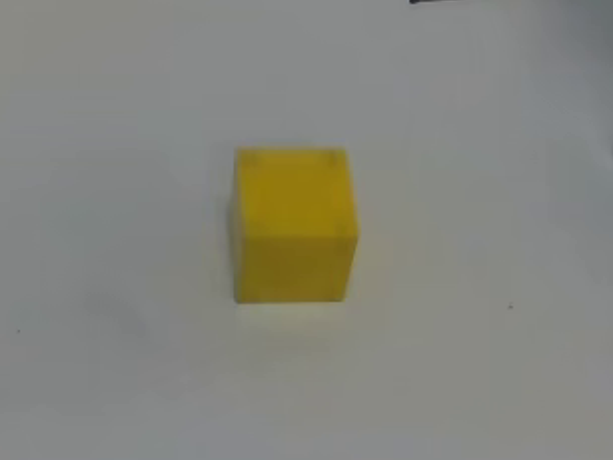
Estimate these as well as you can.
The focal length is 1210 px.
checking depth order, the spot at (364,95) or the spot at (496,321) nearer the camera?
spot at (496,321)
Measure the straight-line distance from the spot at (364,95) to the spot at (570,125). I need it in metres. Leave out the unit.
0.087
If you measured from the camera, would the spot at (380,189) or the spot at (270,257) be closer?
spot at (270,257)
